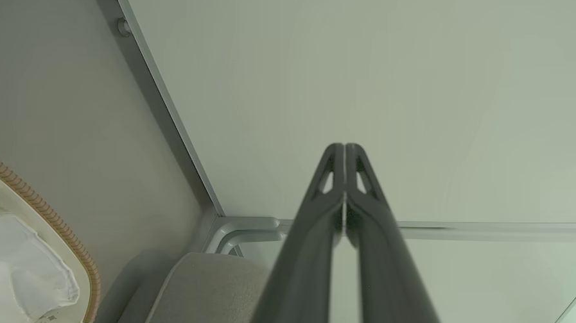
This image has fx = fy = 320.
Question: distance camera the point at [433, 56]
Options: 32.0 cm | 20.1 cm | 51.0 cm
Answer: 51.0 cm

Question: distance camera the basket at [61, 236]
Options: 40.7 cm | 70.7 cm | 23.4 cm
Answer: 40.7 cm

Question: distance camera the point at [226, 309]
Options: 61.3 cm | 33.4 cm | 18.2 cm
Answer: 61.3 cm

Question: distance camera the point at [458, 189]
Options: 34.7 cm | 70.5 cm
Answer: 70.5 cm

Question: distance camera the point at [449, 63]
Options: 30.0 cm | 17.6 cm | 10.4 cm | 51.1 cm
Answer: 51.1 cm

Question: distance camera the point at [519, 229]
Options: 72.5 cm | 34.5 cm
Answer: 72.5 cm

